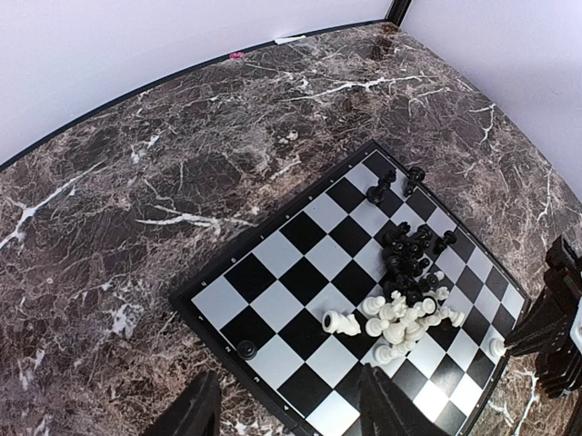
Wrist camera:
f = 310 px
Are the gripper and the small white pawn at (336, 322) aligned to within 0.048 m?
Options: No | Yes
No
What's the approach-axis offset to the board at (310, 261) from the fingertips?
Options: 0.080 m | 0.166 m
0.166 m
I need to line up with the board at (310, 261). How far sideways?
Options: right 0.020 m | left 0.020 m
right 0.020 m
0.057 m forward along the gripper axis — would that still leave it short of the small white pawn at (336, 322)?
Options: Yes | No
Yes
